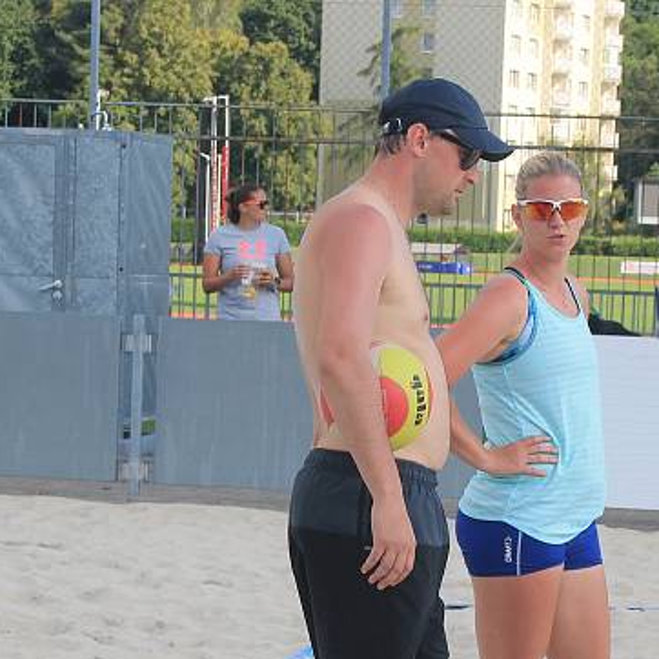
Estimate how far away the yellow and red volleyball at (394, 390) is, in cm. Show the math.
Opposite edges: (330, 424), (406, 348)
Actual span ≈ 21.6 cm
Span in pixels = √((406 - 330)² + (424 - 348)²) = 107 px
Focal length ≈ 2070 px
Depth = focal length × actual span / span in pixels = 2070 × 21.6 / 107 = 417.9 cm
